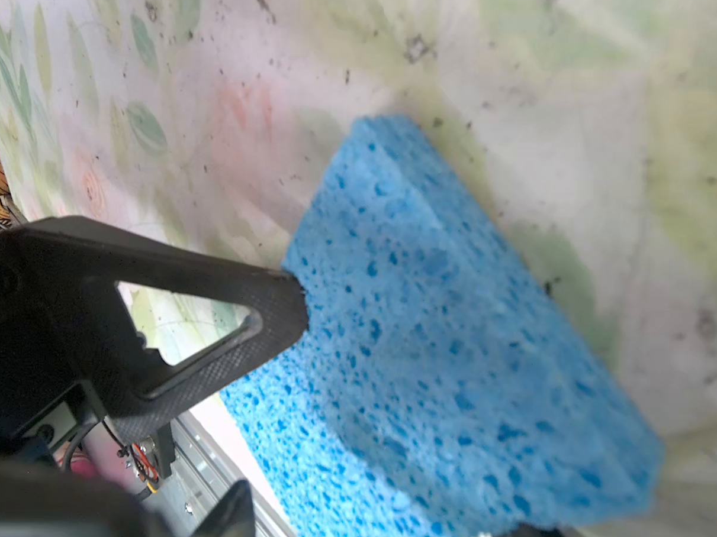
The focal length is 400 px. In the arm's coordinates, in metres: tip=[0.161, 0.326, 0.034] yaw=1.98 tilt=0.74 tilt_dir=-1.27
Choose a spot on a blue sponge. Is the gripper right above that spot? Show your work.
Blue sponge: pixel (441, 422)
Where the gripper would land: (383, 485)
Offset right in the image ≈ 0.015 m
Offset up in the image ≈ 0.026 m
Image right, in the arm's axes = (cos(yaw), sin(yaw)) = (cos(1.98), sin(1.98)) = (-0.398, 0.917)
Image up, in the arm's axes = (-sin(yaw), cos(yaw)) = (-0.917, -0.398)
Move = offset right × image right + offset up × image up = 0.015 × (-0.398, 0.917) + 0.026 × (-0.917, -0.398) = (-0.030, 0.003) m
Target = tip + move = (0.161, 0.326) + (-0.030, 0.003) = (0.131, 0.329) m
Distance to move = √((-0.030)² + 0.003²) = 0.030 m
Lined up (within 0.02 m)? 0.030 ≥ 0.02, so no
